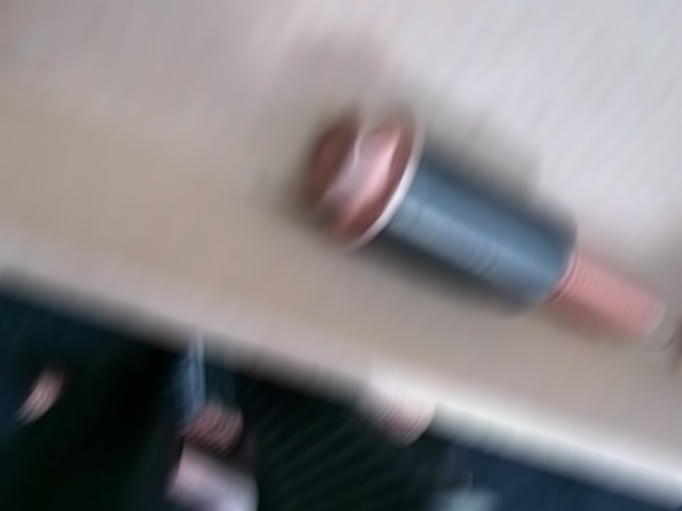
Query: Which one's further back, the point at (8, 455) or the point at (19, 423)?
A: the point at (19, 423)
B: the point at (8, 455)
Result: A
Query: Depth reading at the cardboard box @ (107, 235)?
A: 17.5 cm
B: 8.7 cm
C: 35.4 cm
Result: B
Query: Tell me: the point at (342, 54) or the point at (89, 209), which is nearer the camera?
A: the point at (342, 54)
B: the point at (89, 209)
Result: B
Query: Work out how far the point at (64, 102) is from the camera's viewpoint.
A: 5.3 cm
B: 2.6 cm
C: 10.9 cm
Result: C
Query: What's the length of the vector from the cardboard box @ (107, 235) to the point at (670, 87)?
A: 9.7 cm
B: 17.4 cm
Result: A
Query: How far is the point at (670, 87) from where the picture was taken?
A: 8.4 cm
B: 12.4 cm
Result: B
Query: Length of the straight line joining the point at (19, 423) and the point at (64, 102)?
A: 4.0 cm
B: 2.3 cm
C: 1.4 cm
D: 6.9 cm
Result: D
